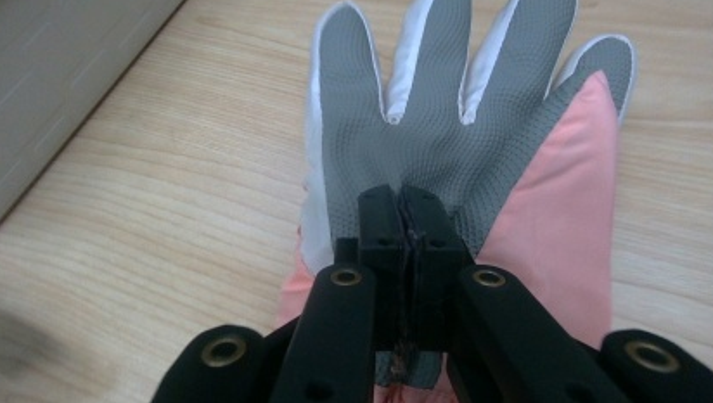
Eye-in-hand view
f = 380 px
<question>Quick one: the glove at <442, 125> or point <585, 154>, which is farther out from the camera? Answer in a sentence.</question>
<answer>When point <585, 154> and the glove at <442, 125> are compared by camera distance, the farther is the glove at <442, 125>.</answer>
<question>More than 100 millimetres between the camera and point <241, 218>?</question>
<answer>yes</answer>
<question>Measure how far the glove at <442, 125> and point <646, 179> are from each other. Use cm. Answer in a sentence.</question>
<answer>Measured point to point, the glove at <442, 125> and point <646, 179> are 9.0 centimetres apart.</answer>
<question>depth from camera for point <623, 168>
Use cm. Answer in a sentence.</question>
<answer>The z-distance from the camera to point <623, 168> is 16.3 centimetres.</answer>
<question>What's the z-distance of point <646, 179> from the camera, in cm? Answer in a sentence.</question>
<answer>Point <646, 179> sits 16.0 centimetres from the camera.</answer>
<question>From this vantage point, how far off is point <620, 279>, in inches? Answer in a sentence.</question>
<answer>Point <620, 279> sits 5.5 inches from the camera.</answer>
